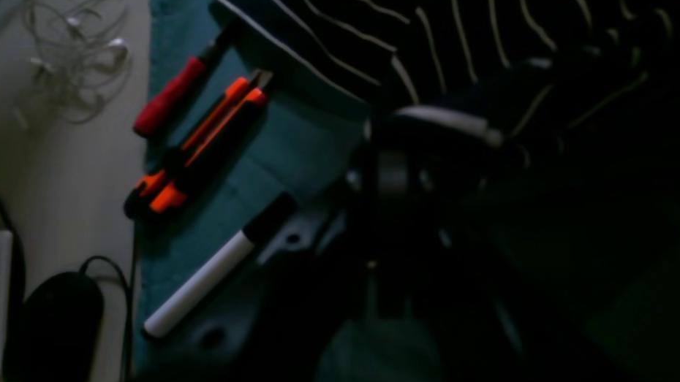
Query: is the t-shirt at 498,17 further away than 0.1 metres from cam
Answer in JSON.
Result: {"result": true}
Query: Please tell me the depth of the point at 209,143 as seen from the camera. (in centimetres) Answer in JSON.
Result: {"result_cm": 32.7}
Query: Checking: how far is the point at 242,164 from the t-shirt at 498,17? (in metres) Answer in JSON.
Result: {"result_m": 0.212}
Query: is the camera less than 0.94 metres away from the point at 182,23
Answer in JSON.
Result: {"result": true}
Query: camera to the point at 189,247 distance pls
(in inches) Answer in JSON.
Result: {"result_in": 12.7}
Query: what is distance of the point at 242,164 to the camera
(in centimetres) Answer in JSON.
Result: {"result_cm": 32.5}
